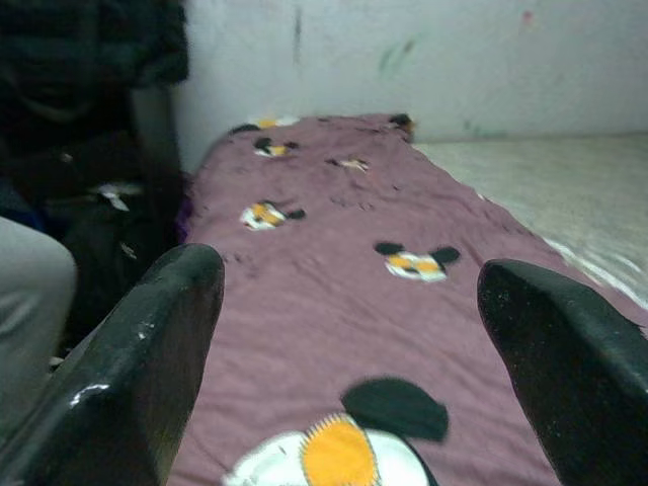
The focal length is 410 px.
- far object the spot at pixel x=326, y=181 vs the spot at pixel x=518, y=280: spot at pixel x=326, y=181
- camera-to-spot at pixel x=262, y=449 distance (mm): 380
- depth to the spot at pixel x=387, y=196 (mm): 907
